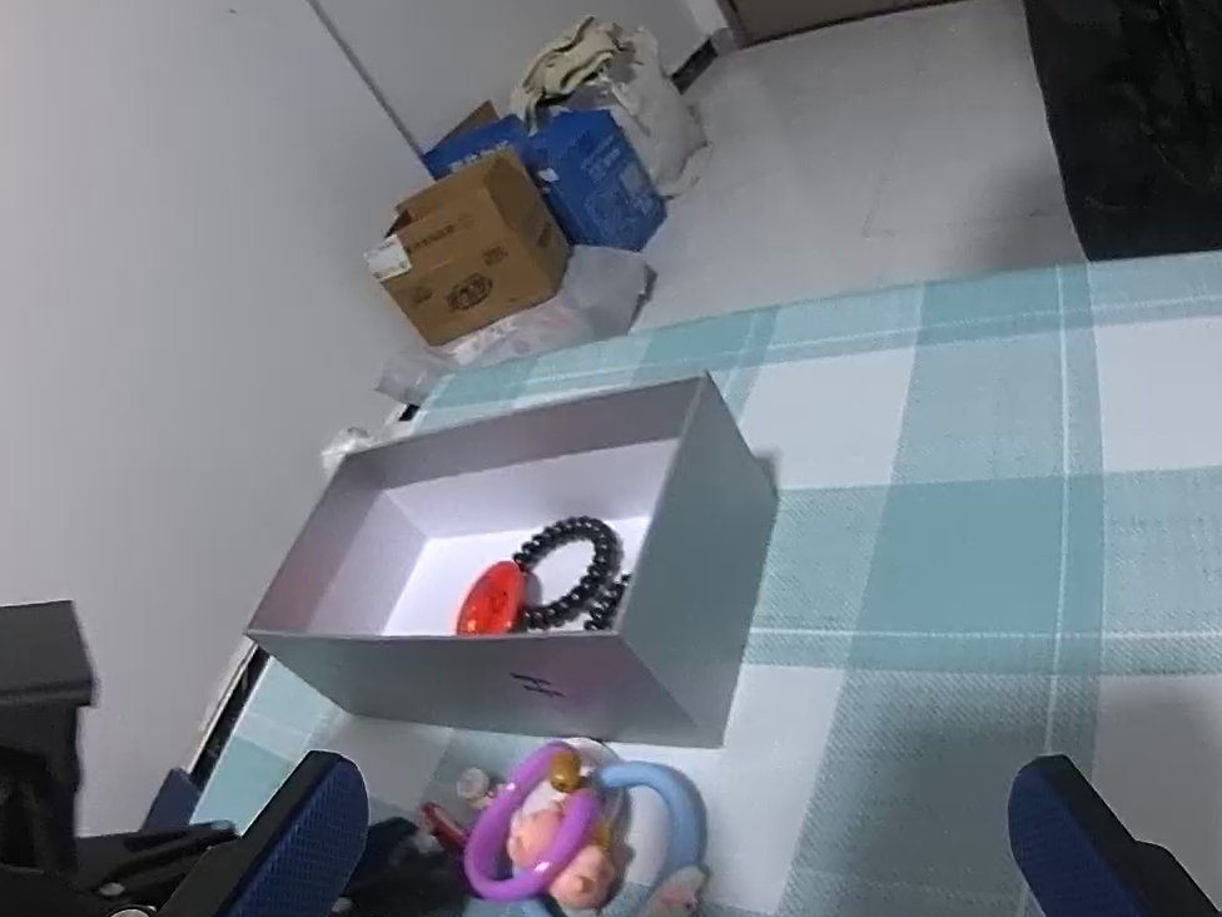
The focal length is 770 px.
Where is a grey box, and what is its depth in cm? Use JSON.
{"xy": [361, 603], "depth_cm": 32.1}
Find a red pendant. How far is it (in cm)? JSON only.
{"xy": [493, 603], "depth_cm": 29.1}
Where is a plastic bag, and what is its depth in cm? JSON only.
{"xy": [605, 286], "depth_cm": 123.1}
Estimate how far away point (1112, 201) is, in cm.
38.1
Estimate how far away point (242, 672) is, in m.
1.027
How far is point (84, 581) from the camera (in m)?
0.825
